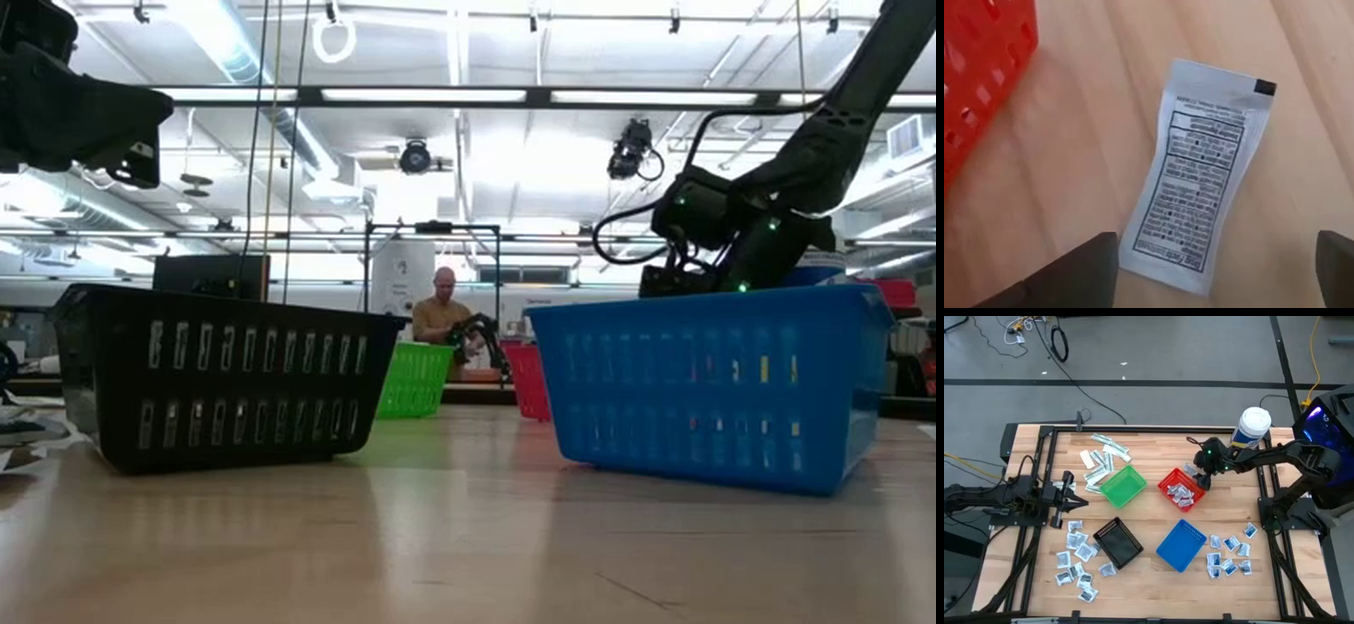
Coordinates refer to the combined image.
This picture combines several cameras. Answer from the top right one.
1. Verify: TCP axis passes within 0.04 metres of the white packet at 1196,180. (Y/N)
Y.
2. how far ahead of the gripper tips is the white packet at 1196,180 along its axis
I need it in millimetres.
Roughly 12 millimetres.
